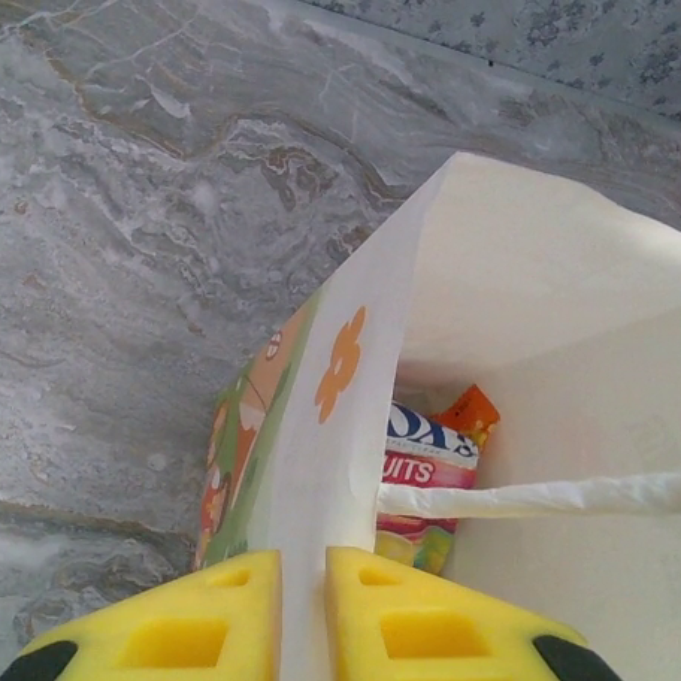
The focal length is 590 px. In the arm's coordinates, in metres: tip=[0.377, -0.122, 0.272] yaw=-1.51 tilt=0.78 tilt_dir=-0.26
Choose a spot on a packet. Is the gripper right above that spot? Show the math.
Packet: at (426, 466)
Spot straight below the gripper: (166, 543)
Error right in the picture ≈ 0.112 m
Error up in the picture ≈ 0.036 m
Picture right, in the arm's axes = (cos(yaw), sin(yaw)) = (cos(-1.51), sin(-1.51)) = (0.061, -0.998)
Picture up, in the arm's axes = (-sin(yaw), cos(yaw)) = (0.998, 0.061)
Move = error right · picture right + error up · picture up = 0.112 · (0.061, -0.998) + 0.036 · (0.998, 0.061) = (0.043, -0.110) m
New position = tip + move = (0.377, -0.122) + (0.043, -0.110) = (0.420, -0.232) m
Length of the move = √(0.043² + (-0.110)²) = 0.118 m
Lined up (within 0.02 m)? 0.118 ≥ 0.02, so no
